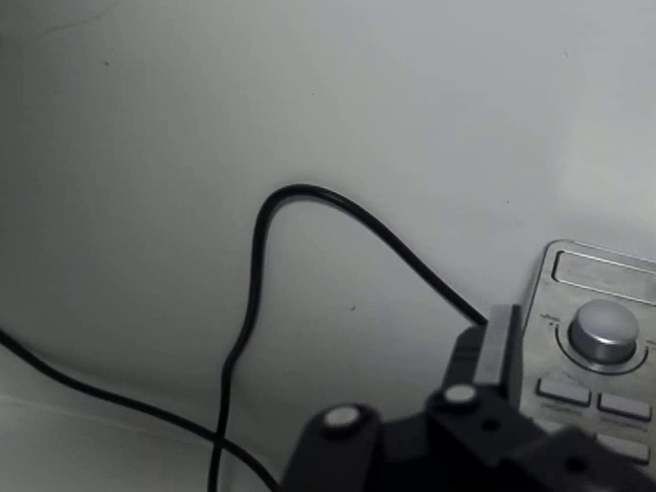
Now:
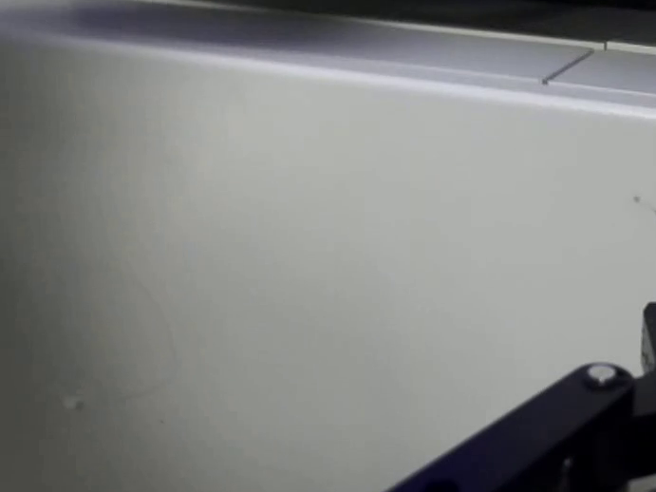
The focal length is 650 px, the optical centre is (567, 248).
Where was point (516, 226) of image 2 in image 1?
out of view
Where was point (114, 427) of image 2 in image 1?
[46, 67]
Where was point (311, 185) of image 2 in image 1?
out of view
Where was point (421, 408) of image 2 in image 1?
[429, 45]
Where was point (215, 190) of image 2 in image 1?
out of view
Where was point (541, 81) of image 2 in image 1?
out of view
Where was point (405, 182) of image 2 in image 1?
out of view
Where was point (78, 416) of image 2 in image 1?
out of view
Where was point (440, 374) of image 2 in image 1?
[456, 0]
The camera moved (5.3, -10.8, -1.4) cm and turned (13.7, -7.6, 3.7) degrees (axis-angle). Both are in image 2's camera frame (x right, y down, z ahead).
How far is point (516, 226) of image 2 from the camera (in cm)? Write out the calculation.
In image 1: out of view, so can't triangulate
Depth ≈ 30.9 cm
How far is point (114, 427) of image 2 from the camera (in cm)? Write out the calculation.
In image 1: (46, 67)
Lens distortion: small
Without the rotation = (46, 67) rotated by (-13.7, 7.6, -3.7) degrees = (182, 263)
Disparity in y = 263 - 427 = -164 px
Pixels from centre = 263 - 248 = 15 px
Depth = (focal length * move down - pixels from centre * move ahead) / disparity = (650 * (-10.8) - 15 * (-1.4)) / (-164) = (-7020 - (-21)) / (-164) = -6999 / (-164) = 42.7 cm
